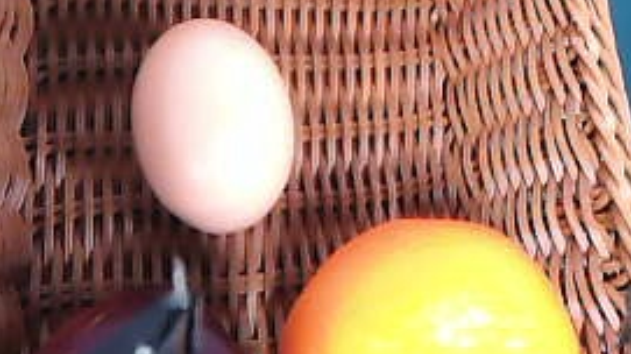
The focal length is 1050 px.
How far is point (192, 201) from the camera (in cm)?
27.8
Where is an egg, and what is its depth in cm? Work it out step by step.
Location: (210, 103)
Endpoints: (214, 22), (214, 234)
Span in the image = 234 - 22 = 212 px
True span ≈ 5.8 cm
Distance = focal length · true span / span in the image = 1050 · 5.8 / 212 = 28.7 cm
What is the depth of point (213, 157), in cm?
27.5
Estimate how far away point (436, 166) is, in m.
0.342
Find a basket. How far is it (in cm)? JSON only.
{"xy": [457, 89], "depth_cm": 34.7}
